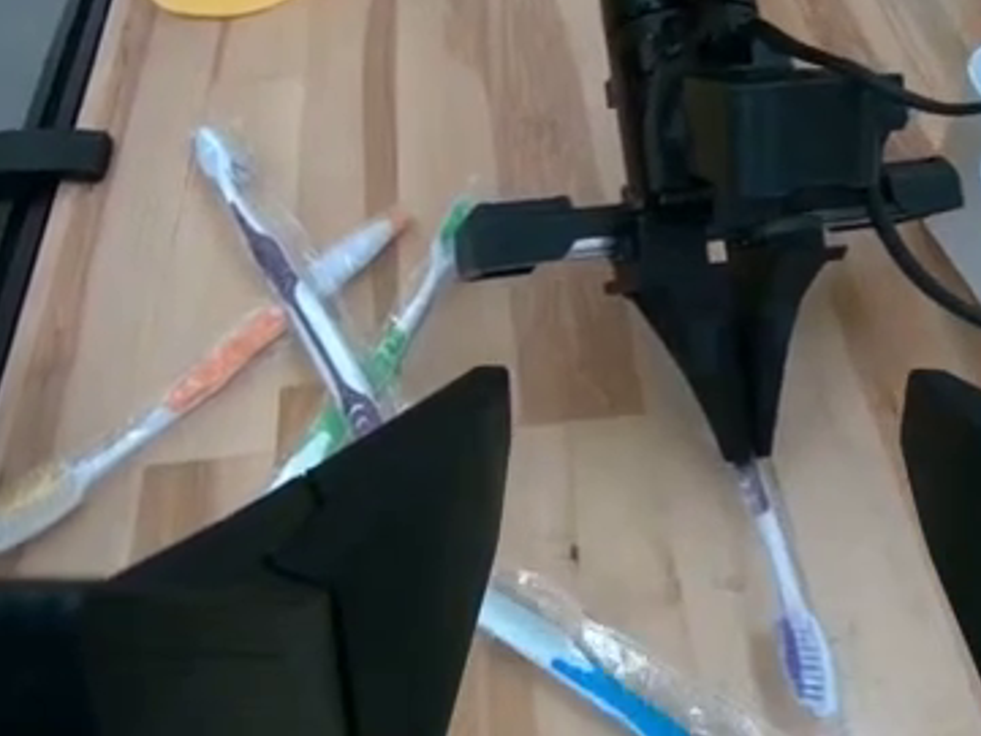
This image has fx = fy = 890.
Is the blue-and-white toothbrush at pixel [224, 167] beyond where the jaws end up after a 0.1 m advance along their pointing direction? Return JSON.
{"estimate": true}
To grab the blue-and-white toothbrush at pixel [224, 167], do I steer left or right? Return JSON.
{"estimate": "left"}
